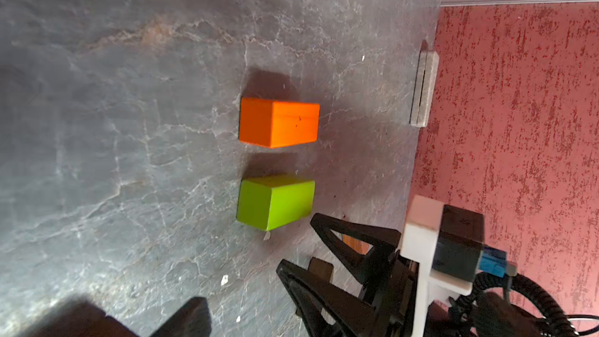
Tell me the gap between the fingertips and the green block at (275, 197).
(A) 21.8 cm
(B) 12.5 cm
B
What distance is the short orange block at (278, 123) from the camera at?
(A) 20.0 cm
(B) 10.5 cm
A
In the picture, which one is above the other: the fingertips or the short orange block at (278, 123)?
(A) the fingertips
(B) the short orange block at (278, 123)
B
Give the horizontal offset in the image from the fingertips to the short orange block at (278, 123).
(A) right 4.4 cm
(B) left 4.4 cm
B
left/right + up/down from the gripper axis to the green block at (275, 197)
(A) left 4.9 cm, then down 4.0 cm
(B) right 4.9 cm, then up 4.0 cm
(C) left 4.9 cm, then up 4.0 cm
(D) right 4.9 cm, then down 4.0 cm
A
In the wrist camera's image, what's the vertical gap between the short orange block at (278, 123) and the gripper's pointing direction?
up 0.8 cm
